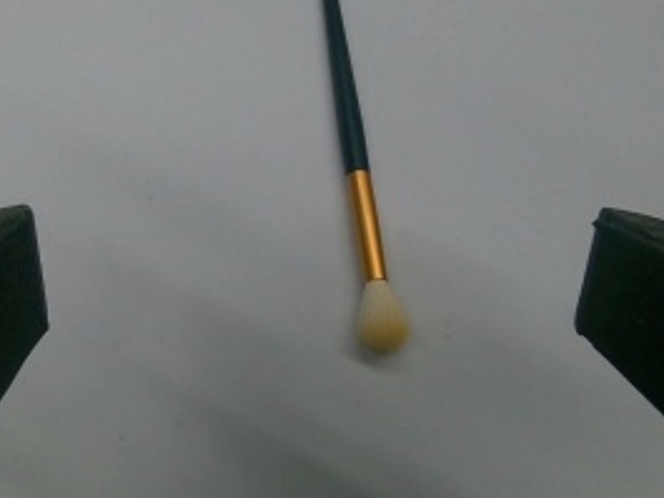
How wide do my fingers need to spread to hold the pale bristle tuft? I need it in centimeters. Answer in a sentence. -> Side to side, the width of the pale bristle tuft is about 1.2 centimeters.
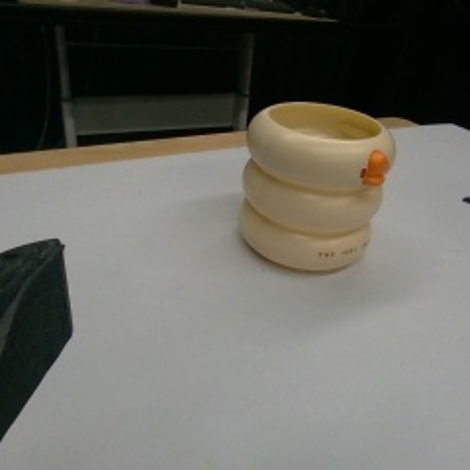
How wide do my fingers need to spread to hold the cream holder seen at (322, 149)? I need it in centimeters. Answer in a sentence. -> Side to side, the width of the cream holder seen at (322, 149) is about 9.5 centimeters.
